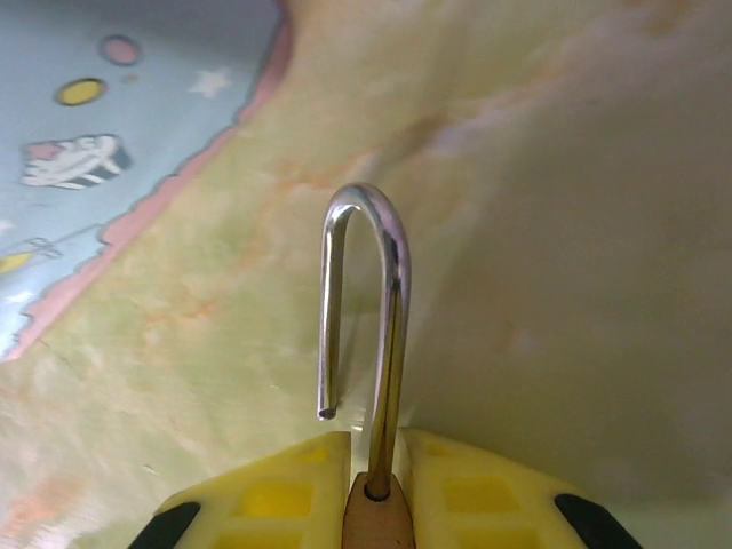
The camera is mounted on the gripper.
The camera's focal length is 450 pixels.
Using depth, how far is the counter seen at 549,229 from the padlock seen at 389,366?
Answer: 3.4 cm
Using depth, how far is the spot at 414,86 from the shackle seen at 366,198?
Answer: 2.1 cm
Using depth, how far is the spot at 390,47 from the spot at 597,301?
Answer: 5.4 cm
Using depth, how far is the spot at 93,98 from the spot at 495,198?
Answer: 6.4 cm
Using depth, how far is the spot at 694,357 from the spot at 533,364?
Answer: 2.3 cm
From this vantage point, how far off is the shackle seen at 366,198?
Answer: 7.3 cm
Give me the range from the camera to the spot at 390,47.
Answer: 7.6 cm
